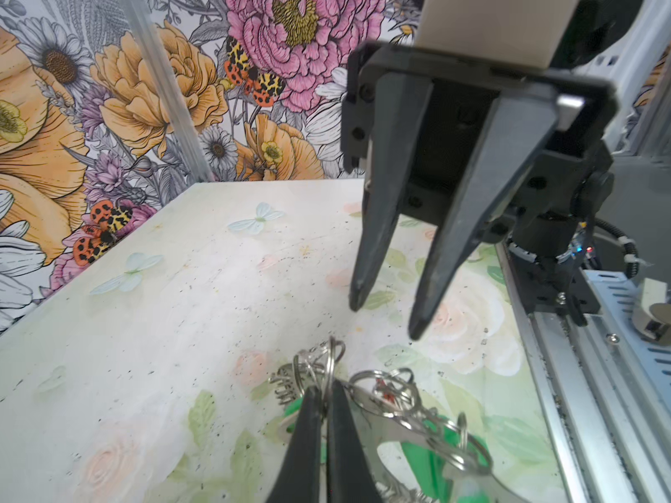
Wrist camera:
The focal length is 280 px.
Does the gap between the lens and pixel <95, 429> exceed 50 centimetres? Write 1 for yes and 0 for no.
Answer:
0
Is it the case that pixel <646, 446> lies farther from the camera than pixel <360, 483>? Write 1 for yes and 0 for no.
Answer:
1
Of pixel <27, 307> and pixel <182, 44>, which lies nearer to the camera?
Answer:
Pixel <27, 307>.
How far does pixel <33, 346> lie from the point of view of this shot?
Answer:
39.1 centimetres.
